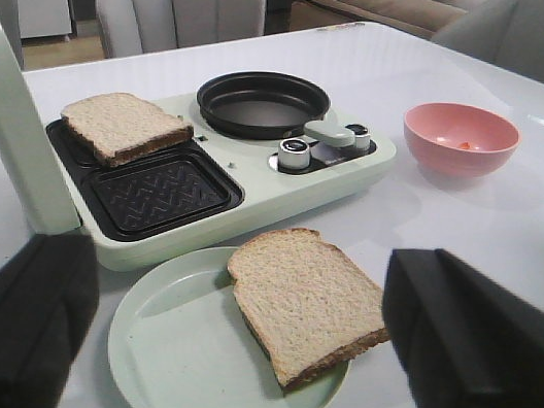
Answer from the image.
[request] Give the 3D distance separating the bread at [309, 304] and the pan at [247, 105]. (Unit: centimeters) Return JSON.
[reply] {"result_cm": 31.7}
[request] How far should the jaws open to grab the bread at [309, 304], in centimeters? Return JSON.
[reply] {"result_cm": 10.5}
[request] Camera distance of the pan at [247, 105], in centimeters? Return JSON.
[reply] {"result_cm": 65.6}
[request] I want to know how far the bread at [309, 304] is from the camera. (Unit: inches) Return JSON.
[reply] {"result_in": 15.8}
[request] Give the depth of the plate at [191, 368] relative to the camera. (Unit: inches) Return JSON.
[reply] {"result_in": 14.9}
